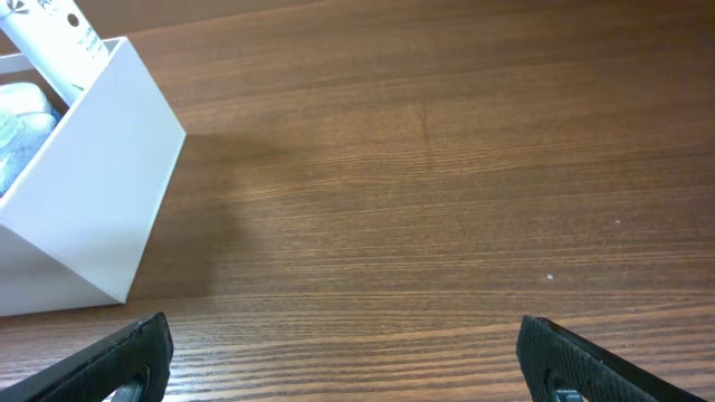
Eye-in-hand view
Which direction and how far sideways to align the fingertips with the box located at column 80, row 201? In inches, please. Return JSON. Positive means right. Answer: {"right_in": -6.8}
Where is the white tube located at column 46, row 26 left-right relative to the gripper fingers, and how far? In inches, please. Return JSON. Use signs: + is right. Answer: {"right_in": -7.9}
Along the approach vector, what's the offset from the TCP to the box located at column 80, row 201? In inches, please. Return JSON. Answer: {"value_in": 5.2}
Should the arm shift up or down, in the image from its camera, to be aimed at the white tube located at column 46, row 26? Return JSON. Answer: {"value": "up"}
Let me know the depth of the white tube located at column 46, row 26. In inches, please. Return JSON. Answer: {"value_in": 9.1}
